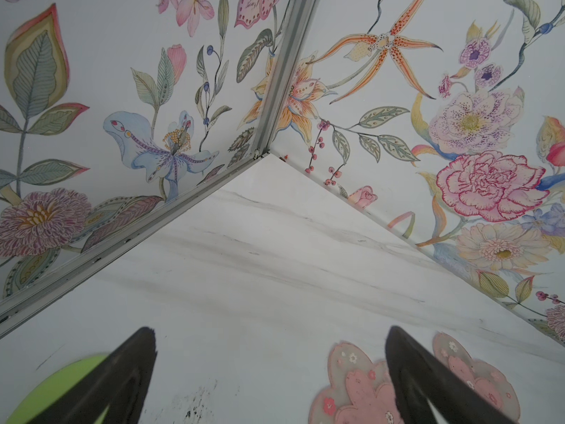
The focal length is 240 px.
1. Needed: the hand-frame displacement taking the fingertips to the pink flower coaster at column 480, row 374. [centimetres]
Should be 30.5 centimetres right, 26.9 centimetres down and 14.0 centimetres forward.
